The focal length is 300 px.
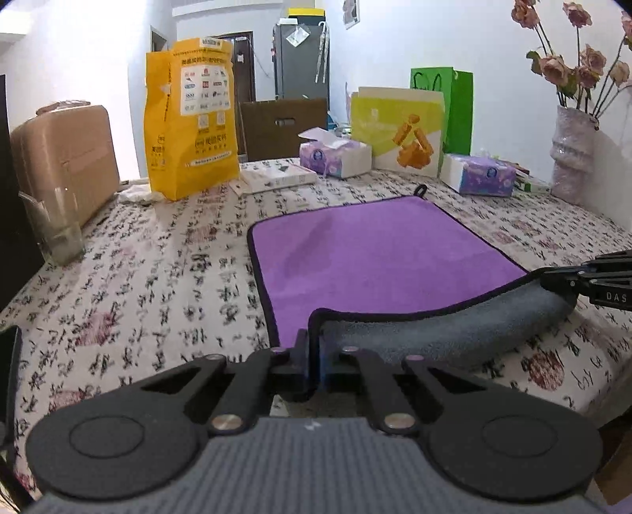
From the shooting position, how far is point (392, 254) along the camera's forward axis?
1.044 feet

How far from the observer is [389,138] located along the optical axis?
1.991 ft

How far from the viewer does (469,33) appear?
79.8 centimetres

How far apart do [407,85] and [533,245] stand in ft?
4.775

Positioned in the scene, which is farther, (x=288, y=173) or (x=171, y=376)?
(x=288, y=173)

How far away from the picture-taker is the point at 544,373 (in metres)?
0.167

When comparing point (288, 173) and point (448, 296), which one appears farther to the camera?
point (288, 173)

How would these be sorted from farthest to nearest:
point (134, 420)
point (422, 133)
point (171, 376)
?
1. point (422, 133)
2. point (171, 376)
3. point (134, 420)

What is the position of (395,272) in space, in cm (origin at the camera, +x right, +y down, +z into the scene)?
(8.1, 0.9, 28.8)

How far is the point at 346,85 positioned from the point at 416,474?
2.842 m

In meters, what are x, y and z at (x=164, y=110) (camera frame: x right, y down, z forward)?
(-0.281, -0.286, 0.449)

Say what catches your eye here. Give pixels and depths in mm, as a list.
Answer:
- calligraphy-print tablecloth (158, 285): 281 mm

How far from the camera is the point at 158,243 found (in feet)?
1.202

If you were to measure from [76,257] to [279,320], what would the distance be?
1.157ft

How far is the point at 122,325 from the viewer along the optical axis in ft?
0.750

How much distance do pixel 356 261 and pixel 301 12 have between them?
3467 mm

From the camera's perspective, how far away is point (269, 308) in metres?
0.246

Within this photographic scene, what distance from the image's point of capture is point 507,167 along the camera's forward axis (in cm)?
47.7
